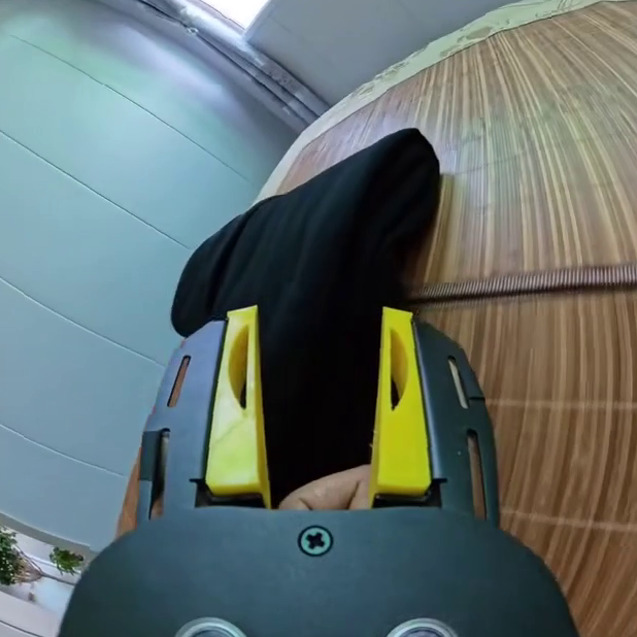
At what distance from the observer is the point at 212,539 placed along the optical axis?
0.141 ft

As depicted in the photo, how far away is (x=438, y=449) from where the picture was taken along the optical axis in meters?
0.066

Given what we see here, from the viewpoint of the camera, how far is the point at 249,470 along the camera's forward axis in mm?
62

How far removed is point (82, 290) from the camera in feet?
3.507

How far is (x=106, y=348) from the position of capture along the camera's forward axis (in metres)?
1.125

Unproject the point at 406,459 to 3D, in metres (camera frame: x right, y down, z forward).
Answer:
(0.022, 0.035, 0.064)

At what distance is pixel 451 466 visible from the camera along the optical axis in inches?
2.44

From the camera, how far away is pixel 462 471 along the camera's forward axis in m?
0.061

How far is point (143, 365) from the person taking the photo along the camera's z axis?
1231 millimetres

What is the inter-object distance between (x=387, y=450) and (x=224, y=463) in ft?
0.134

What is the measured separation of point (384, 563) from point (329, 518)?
0.014 meters

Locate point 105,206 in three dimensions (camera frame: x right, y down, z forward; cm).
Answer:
(-105.0, -55.3, 113.4)

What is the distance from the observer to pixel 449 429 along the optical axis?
70 millimetres

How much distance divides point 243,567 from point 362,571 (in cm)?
2.1

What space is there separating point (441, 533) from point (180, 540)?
0.051 m

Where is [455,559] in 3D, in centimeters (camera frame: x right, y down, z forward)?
(2.5, 4.5, 3.8)

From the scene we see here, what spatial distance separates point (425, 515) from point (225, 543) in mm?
39
